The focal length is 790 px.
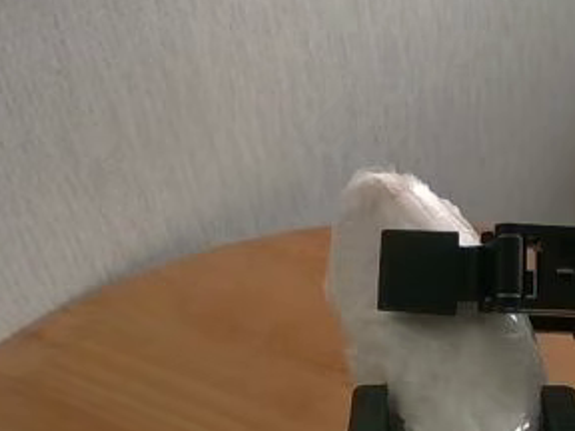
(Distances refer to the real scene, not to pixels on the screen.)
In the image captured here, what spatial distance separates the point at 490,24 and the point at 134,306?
0.429 m

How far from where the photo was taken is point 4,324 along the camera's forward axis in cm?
52.6

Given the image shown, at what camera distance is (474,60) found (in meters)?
0.736

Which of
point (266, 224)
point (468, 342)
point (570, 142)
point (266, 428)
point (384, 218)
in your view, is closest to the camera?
point (468, 342)

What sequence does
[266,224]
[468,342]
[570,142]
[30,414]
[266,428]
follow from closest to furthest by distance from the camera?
1. [468,342]
2. [266,428]
3. [30,414]
4. [266,224]
5. [570,142]

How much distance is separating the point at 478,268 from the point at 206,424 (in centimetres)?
30.2

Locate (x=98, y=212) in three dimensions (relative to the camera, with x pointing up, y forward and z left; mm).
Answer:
(2, 539, 121)

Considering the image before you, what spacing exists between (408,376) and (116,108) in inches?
15.29

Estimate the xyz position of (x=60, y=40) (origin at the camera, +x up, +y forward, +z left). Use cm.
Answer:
(10.2, 47.9, 13.0)

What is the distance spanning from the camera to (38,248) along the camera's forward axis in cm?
52.2

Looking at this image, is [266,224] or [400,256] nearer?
[400,256]

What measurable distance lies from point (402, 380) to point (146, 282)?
39.4cm

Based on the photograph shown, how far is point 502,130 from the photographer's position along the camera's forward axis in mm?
811

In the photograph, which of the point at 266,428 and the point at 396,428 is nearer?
the point at 396,428

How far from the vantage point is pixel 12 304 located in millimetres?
524

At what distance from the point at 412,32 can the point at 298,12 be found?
0.132m

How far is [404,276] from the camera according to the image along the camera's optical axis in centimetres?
17.1

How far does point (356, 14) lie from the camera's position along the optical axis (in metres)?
0.618

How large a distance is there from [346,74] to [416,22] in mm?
87

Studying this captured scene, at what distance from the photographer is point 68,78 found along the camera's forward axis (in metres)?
0.491

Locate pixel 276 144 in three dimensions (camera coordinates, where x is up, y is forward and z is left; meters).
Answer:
(0.055, 0.615, 0.007)

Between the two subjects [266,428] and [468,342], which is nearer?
[468,342]

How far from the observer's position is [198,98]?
21.84 inches
